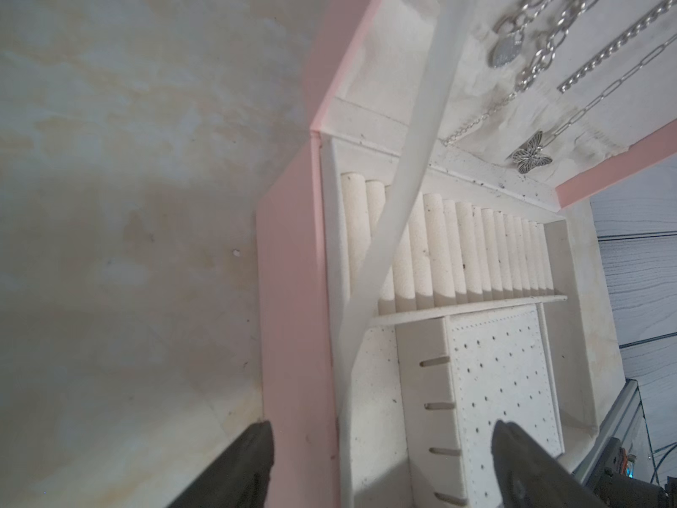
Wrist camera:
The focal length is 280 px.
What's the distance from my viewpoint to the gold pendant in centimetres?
No gold pendant visible.

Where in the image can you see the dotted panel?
(504,374)

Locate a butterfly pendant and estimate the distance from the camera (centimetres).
(531,156), 17 cm

